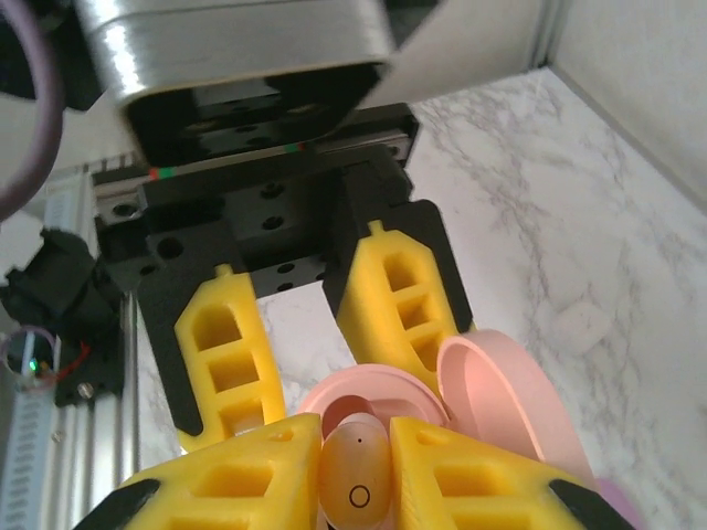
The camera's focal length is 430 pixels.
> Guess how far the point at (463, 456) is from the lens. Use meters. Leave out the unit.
0.071
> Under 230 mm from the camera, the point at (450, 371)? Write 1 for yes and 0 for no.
1
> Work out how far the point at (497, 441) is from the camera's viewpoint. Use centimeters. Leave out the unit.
9.5
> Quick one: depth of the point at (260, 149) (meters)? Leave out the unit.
0.115
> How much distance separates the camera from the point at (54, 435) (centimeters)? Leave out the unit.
44.9
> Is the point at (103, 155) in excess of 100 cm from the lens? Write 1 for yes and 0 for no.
0
